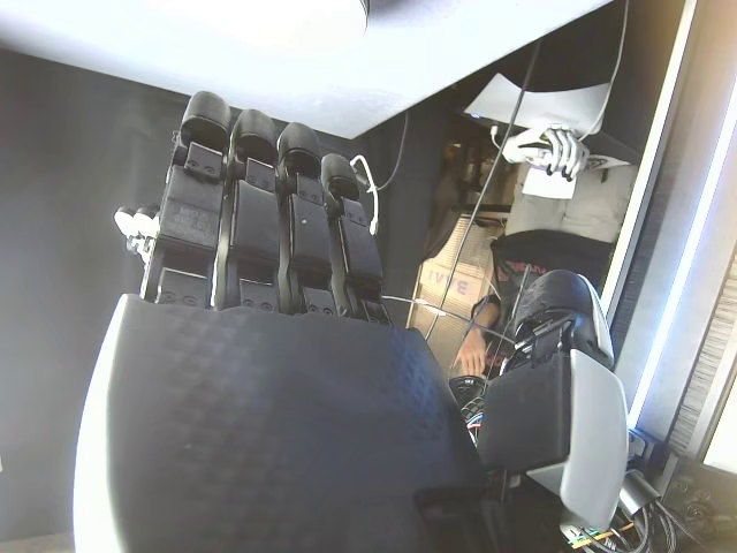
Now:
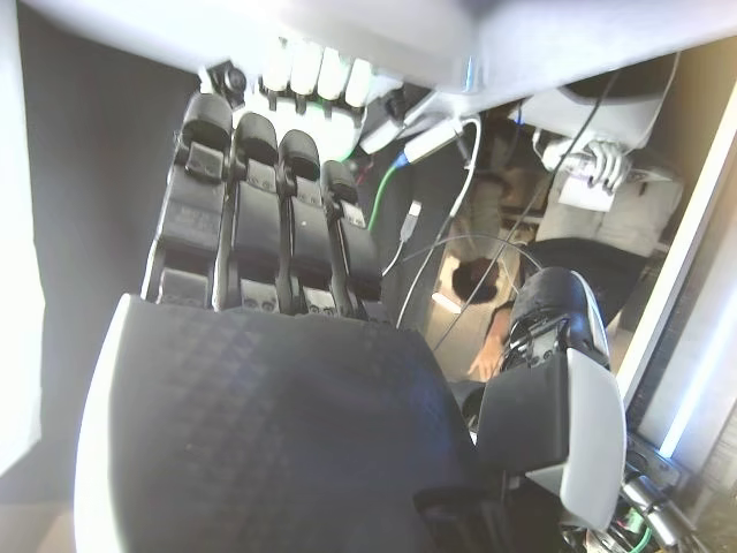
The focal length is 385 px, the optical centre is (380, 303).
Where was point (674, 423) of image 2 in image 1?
[637, 394]
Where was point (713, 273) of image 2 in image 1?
[661, 240]
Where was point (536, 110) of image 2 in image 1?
[490, 102]
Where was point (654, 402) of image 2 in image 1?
[616, 375]
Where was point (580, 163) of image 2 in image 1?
[539, 152]
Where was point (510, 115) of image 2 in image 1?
[467, 109]
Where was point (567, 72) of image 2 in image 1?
[496, 45]
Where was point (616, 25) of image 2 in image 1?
out of view
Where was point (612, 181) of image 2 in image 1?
[569, 168]
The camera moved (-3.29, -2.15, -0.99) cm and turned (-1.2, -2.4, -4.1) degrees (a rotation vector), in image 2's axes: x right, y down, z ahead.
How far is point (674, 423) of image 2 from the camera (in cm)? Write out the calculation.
Match in image 1: (637, 394)
Lens distortion: too large to triangulate
Estimated depth ≈ 40.4 cm
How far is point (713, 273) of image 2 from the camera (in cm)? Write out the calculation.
Match in image 1: (661, 240)
Lens distortion: too large to triangulate
Estimated depth ≈ 39.2 cm
